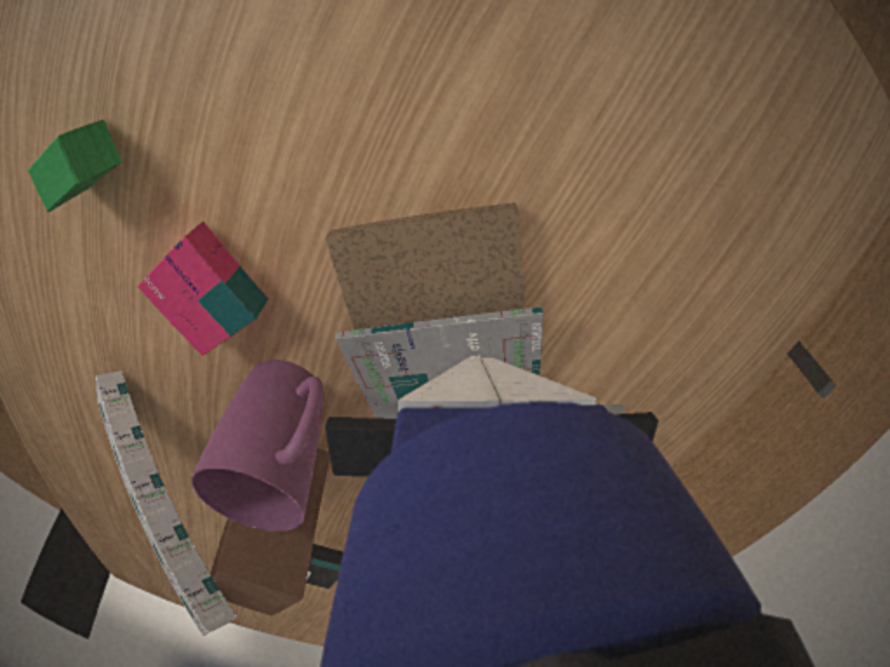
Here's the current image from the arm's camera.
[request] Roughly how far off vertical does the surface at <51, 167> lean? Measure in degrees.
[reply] 90
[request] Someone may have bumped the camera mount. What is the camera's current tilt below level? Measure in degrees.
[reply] 53
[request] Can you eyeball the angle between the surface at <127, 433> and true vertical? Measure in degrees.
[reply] 0
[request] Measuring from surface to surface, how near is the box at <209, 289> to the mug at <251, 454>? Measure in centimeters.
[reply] 4
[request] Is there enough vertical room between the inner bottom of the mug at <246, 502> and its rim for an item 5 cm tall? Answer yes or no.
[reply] Yes.
